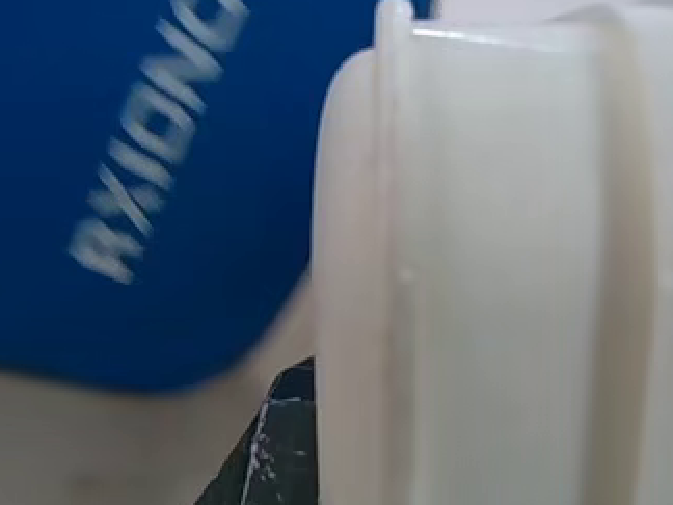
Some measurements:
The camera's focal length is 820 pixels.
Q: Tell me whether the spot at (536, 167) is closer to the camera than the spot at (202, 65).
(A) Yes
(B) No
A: A
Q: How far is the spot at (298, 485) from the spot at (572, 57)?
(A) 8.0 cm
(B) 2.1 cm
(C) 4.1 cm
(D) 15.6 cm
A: C
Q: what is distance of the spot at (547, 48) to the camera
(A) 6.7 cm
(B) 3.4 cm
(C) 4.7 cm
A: A
